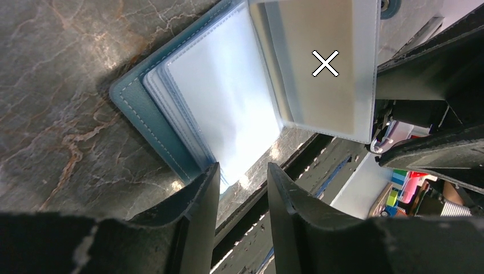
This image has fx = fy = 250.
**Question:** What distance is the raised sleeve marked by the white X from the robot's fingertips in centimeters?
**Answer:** about 7.5 centimeters

